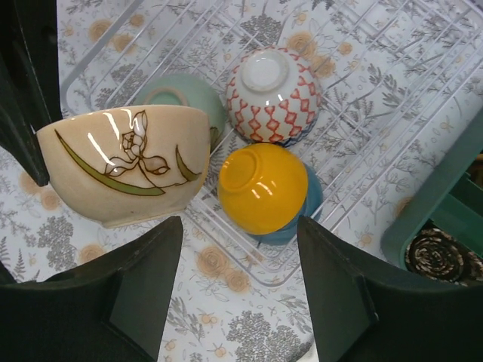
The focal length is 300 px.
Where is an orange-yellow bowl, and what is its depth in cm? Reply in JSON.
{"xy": [264, 180], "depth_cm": 30.9}
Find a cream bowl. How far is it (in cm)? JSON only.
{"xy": [126, 165], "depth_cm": 16.2}
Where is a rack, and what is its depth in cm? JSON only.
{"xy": [419, 53], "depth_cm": 38.7}
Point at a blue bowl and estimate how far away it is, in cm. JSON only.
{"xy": [281, 237], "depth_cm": 34.0}
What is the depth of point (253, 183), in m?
0.307
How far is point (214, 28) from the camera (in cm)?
41.4
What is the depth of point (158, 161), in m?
0.168
